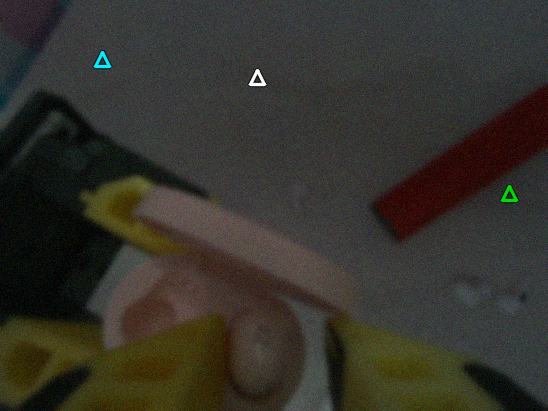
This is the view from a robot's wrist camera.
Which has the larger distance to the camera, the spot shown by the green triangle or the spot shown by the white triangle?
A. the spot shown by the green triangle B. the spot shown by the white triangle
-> B. the spot shown by the white triangle
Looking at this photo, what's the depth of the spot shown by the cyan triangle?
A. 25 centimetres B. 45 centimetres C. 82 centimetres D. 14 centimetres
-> B. 45 centimetres
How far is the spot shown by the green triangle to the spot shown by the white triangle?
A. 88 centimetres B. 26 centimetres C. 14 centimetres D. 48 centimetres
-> B. 26 centimetres
